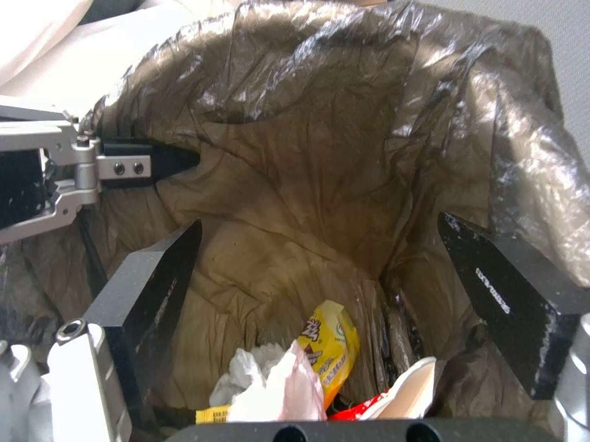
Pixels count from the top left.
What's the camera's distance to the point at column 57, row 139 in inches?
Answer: Approximately 5.4 in
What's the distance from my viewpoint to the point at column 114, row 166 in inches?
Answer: Approximately 6.4 in
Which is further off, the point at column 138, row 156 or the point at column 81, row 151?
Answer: The point at column 138, row 156
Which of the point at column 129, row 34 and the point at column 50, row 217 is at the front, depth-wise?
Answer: The point at column 50, row 217
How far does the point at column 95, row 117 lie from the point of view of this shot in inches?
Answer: Approximately 6.2 in
